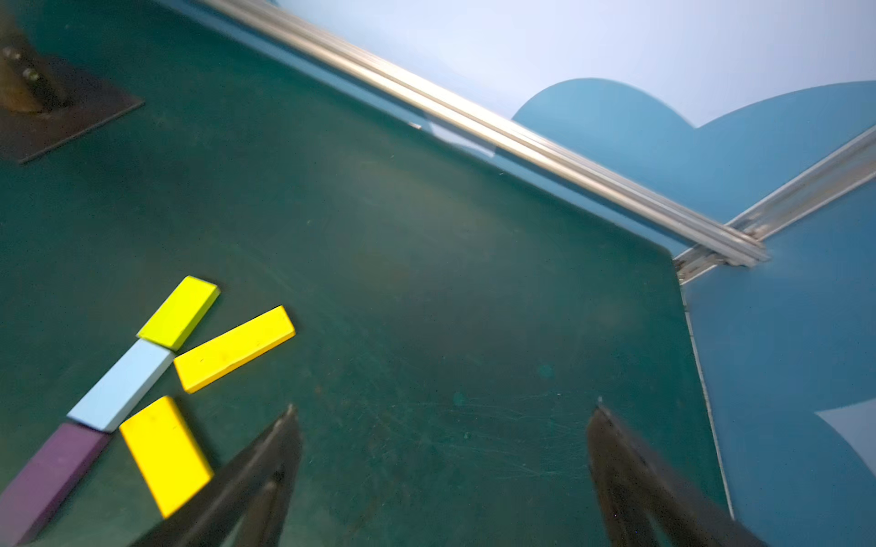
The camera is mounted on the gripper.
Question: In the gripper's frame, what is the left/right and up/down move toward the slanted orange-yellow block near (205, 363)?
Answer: 21.1 cm left and 11.2 cm down

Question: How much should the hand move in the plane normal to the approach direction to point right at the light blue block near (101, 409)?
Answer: 26.6 cm left and 11.7 cm down

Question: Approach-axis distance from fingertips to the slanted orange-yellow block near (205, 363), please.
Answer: 14.6 cm

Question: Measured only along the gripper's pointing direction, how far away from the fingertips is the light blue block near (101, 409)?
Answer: 10.3 cm

